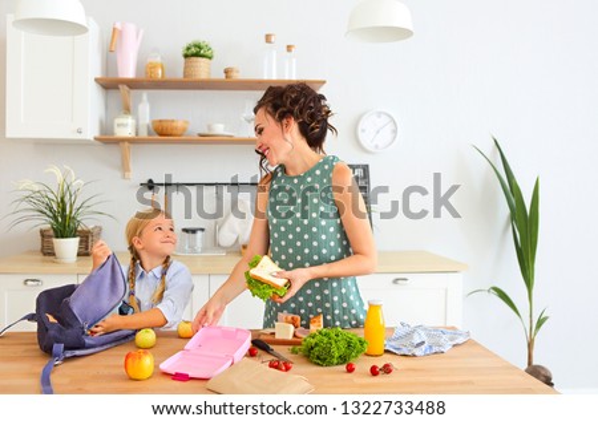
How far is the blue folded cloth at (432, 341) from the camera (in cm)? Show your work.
Opposite edges: (392, 332), (467, 341)
Real size ≈ 21.5 cm
Apparent size = √((467 − 392)² + (341 − 332)²) = 76 px
Focal length ≈ 670 px
Distance = focal length × real size ÷ apparent size = 670 × 21.5 ÷ 76 = 189.5 cm
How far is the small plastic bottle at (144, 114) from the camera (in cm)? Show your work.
Opposite edges: (143, 91), (143, 136)
Real size ≈ 25.4 cm
Apparent size = 136 − 91 = 45 px
Distance = focal length × real size ÷ apparent size = 670 × 25.4 ÷ 45 = 378.2 cm
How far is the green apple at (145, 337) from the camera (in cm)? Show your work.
Opposite edges: (134, 338), (156, 338)
Real size ≈ 6.2 cm
Apparent size = 156 − 134 = 22 px
Distance = focal length × real size ÷ apparent size = 670 × 6.2 ÷ 22 = 188.8 cm
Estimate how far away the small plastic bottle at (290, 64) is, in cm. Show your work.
Opposite edges: (290, 44), (290, 79)
Real size ≈ 20.3 cm
Apparent size = 79 − 44 = 35 px
Distance = focal length × real size ÷ apparent size = 670 × 20.3 ÷ 35 = 388.6 cm
